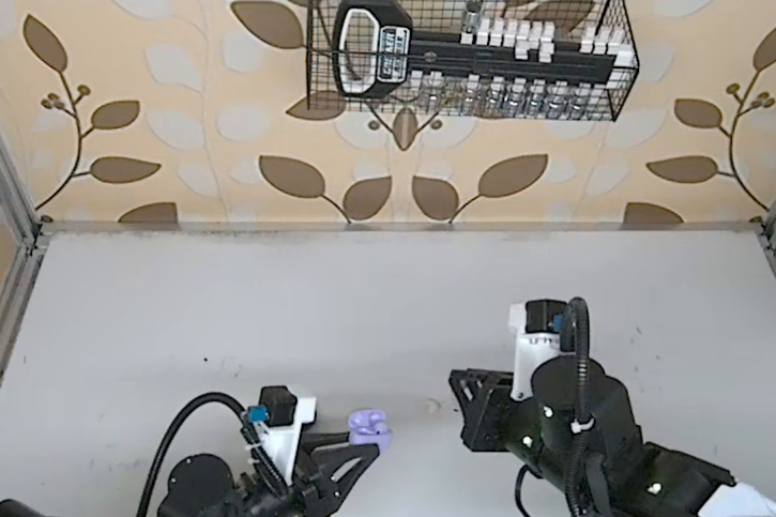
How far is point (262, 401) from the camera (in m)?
0.736
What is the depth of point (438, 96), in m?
0.885
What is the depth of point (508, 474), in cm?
71.1
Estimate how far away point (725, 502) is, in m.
0.557
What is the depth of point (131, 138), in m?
1.135
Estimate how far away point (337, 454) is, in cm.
77.7
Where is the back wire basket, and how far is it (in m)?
(461, 28), 0.826 m
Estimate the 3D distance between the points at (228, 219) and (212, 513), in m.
0.663
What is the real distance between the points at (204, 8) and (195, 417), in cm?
52.2
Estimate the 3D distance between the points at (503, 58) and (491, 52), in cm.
1.6
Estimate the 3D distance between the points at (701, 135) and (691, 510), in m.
0.729
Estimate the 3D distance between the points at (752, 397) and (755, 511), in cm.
54.4
